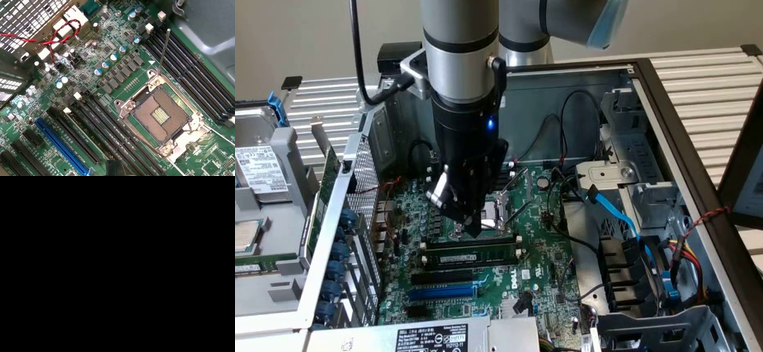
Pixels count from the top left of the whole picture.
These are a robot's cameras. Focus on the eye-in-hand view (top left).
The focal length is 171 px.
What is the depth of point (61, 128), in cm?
20.6
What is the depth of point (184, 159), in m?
0.214
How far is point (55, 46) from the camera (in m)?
0.202
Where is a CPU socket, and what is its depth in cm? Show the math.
Pixel: (162, 115)
Edges: (137, 138), (184, 95)
Size in the image = √((184 − 137)² + (138 − 95)²) = 64 px
Actual size ≈ 8.0 cm
Distance = focal length × actual size ÷ size in the image = 171 × 8.0 ÷ 64 = 21.4 cm
